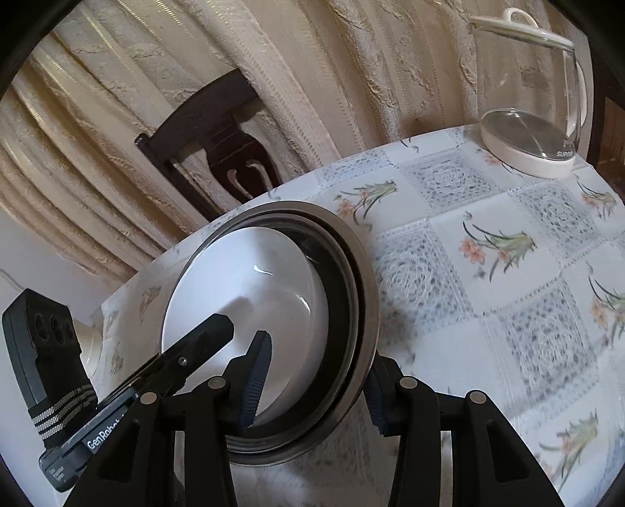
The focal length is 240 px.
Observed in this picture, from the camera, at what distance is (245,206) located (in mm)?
334

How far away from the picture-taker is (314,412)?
94mm

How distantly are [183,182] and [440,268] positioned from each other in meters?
0.67

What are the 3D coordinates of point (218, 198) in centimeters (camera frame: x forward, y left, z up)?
(68.8, 30.1, 23.9)

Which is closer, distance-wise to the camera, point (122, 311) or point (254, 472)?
point (254, 472)

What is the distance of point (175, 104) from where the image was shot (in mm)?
402

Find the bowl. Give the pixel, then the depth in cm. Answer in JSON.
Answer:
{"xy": [250, 288], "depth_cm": 16.1}

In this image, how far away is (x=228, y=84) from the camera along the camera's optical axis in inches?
14.69

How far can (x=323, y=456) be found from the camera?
143 millimetres

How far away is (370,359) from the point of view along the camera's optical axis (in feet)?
0.30

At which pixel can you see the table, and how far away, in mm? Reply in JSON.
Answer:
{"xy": [488, 273], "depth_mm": 161}

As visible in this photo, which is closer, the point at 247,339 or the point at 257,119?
the point at 247,339

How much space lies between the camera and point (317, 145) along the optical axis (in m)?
0.44

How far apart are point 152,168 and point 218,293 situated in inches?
23.75

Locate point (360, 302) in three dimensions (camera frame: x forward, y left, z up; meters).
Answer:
(0.104, -0.020, -0.012)

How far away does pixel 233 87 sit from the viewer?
0.38 meters

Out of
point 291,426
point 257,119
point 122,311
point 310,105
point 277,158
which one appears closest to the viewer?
point 291,426

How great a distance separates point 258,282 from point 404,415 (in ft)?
0.40

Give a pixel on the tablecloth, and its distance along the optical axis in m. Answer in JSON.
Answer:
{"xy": [507, 273], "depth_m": 0.152}

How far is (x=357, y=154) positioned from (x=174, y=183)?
522 millimetres
